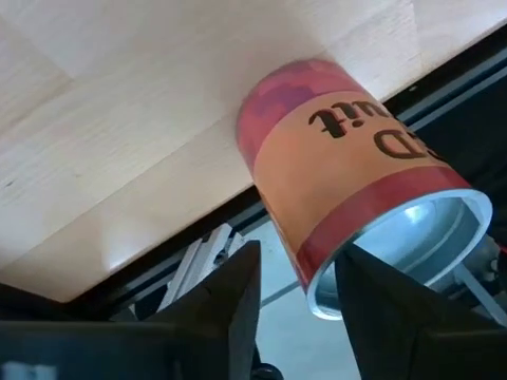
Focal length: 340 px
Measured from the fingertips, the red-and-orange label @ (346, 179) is 3 cm away.
